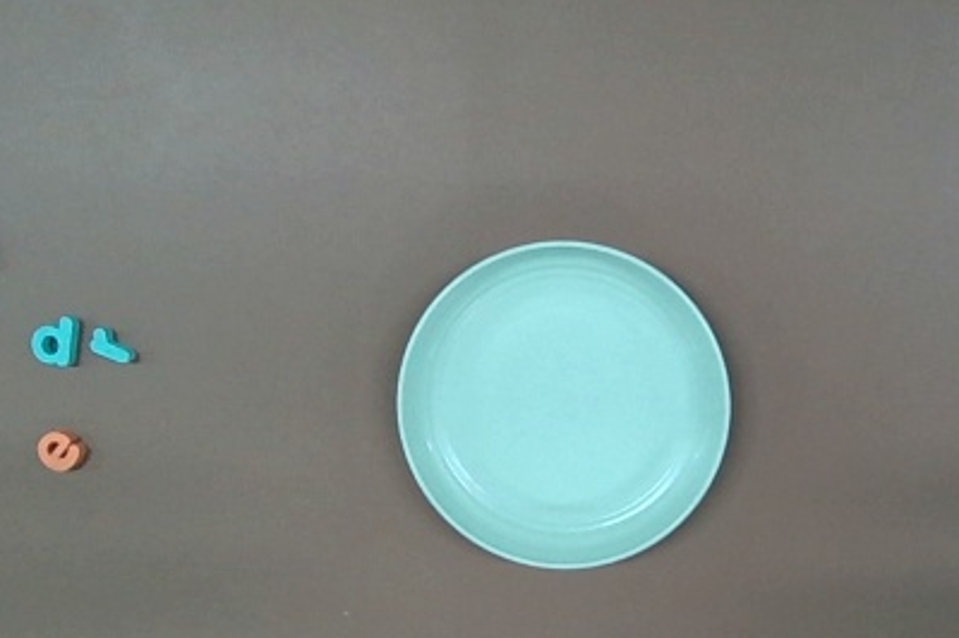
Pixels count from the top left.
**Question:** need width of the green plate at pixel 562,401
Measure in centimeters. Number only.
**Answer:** 20.1

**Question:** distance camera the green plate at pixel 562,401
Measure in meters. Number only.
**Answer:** 0.573

